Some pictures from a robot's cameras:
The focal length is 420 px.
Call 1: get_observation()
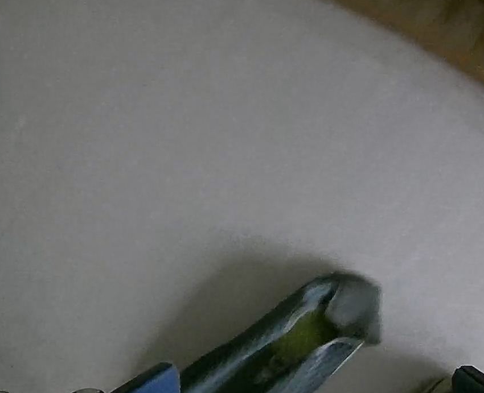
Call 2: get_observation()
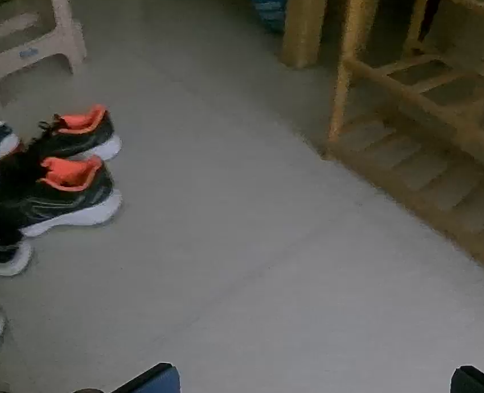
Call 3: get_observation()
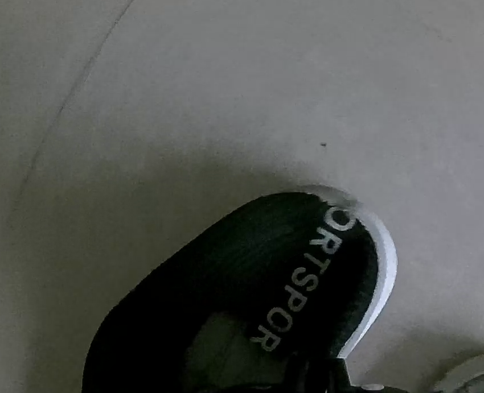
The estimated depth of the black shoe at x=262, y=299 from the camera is 149 mm.
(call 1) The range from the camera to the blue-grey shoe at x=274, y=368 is 365 mm.
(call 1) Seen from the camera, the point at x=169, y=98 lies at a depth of 546 mm.
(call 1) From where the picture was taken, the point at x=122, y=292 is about 435 mm away.
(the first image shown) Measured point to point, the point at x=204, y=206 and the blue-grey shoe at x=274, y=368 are 197 mm apart.
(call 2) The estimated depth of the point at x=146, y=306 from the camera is 605 mm.
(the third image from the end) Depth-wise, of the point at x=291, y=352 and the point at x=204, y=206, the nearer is the point at x=291, y=352.
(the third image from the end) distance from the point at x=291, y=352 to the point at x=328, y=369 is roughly 42 mm
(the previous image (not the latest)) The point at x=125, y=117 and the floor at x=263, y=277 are 549 mm apart.
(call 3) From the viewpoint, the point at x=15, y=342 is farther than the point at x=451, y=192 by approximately 59 mm.
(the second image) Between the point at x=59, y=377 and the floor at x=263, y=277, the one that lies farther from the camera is the floor at x=263, y=277.
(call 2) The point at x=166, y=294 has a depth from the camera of 620 mm.
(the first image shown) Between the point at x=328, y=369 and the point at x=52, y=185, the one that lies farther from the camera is the point at x=52, y=185.
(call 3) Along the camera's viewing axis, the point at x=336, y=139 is 243 mm out.
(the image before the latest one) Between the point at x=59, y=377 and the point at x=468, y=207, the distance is 754 mm.
